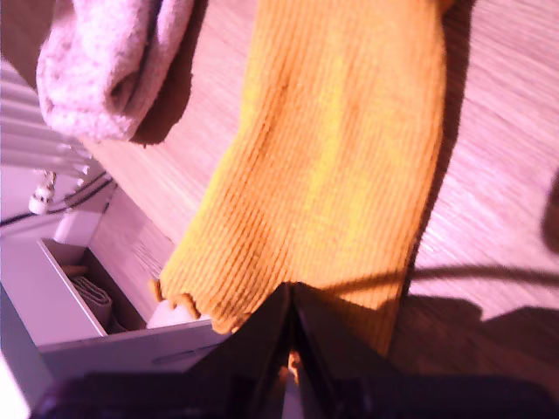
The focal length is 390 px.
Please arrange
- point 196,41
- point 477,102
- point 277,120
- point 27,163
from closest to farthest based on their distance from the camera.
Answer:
1. point 477,102
2. point 277,120
3. point 196,41
4. point 27,163

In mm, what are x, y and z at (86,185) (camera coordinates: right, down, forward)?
(-652, -86, 1306)

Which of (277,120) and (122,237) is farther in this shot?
(122,237)

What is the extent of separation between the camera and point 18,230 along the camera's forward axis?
4.066 ft

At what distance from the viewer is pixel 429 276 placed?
113 millimetres

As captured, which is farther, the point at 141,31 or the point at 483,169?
the point at 141,31

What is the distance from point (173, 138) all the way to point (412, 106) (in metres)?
0.102

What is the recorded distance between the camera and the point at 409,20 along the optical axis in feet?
0.358

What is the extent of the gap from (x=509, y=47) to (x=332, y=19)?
5.1 cm

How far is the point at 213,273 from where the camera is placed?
5.26 inches

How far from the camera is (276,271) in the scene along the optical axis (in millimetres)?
132

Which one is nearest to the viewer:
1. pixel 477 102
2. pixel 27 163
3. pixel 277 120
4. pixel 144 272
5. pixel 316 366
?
pixel 316 366

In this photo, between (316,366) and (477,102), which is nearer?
(316,366)

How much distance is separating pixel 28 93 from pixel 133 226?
0.522 metres

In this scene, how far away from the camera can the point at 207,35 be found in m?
0.160

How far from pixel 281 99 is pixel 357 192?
40mm

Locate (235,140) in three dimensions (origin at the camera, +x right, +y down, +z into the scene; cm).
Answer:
(-1.7, -2.4, 13.6)

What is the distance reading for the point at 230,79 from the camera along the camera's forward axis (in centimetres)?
15.4

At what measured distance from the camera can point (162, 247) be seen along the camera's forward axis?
1.272 m

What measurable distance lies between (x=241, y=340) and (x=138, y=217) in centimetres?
133.2

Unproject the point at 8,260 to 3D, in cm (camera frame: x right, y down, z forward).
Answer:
(-83.4, 14.7, 119.3)

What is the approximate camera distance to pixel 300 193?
13.1cm

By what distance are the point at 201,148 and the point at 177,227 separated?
1.35 inches
